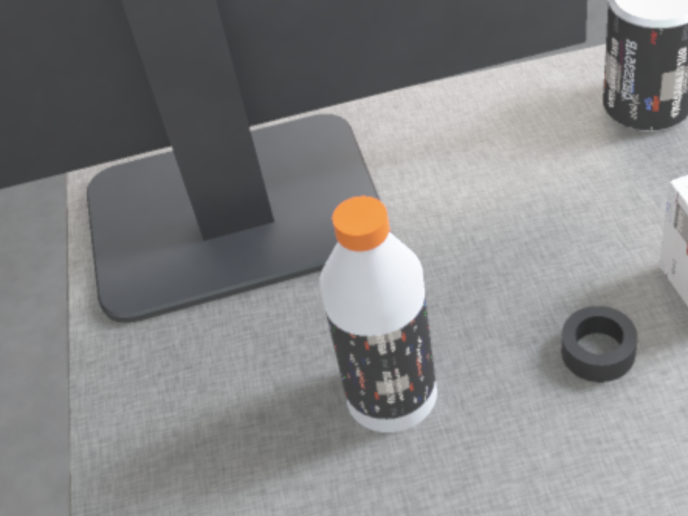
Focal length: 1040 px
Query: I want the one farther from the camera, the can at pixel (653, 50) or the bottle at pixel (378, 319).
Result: the can
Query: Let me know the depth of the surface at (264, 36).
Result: 71.9cm
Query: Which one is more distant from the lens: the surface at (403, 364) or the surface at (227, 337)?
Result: the surface at (227, 337)
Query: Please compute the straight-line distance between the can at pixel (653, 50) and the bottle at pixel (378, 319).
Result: 33.7cm
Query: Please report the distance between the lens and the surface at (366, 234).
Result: 56.3cm
